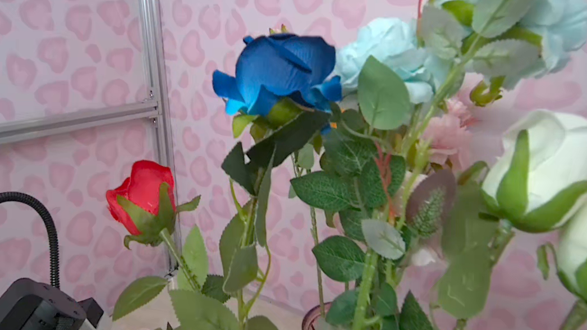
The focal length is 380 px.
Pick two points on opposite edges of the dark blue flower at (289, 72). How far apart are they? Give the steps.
Actual size ≈ 7.1 cm
Edge pixels: (212, 78), (333, 69)
Size in pixels = √((333 - 212)² + (78 - 69)²) = 121 px
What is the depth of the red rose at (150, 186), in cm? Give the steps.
Actual size ≈ 5.8 cm
Edge pixels: (117, 220), (169, 167)
Size in pixels = √((169 - 117)² + (220 - 167)²) = 74 px
Distance = focal length · actual size / size in pixels = 380 · 5.8 / 74 = 29.8 cm
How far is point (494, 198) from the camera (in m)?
0.198
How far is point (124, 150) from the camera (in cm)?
87.5
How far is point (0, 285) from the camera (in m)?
0.704
